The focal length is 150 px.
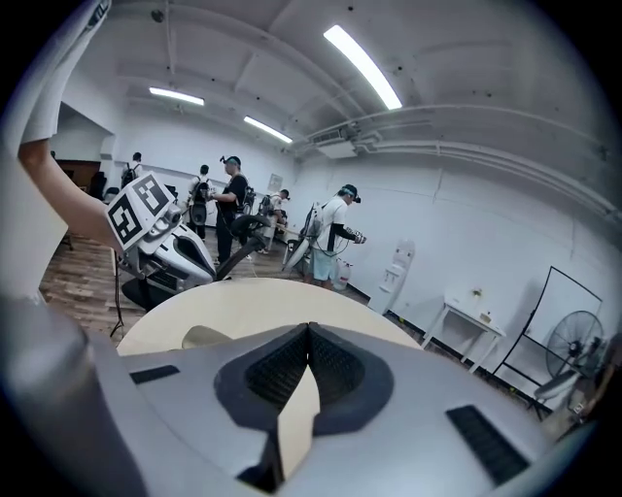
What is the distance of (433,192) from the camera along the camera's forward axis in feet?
6.002

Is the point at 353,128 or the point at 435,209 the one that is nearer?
the point at 435,209

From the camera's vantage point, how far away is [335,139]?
95.06 inches

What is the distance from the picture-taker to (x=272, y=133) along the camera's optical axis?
255.5 cm

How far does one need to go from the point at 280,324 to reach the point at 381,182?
2969 millimetres

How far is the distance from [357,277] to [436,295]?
142.5 cm

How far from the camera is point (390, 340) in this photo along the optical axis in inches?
20.13

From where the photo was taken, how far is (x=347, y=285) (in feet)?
9.628

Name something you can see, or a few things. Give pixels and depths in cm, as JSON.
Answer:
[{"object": "case", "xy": [206, 336], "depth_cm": 26.0}]

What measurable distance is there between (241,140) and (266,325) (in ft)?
14.845

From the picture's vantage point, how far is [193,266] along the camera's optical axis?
191 millimetres

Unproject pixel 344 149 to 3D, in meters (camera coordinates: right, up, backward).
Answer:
(0.671, 2.107, -2.612)

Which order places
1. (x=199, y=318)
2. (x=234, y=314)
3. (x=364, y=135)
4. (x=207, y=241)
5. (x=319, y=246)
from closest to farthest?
1. (x=199, y=318)
2. (x=234, y=314)
3. (x=319, y=246)
4. (x=364, y=135)
5. (x=207, y=241)

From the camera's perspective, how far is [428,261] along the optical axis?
1876 mm

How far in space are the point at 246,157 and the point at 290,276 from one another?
11.131ft

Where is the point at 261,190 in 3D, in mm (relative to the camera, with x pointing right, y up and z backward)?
(-1468, 1800, -4024)

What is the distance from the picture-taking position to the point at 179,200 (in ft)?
9.238

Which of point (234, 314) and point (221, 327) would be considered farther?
point (234, 314)
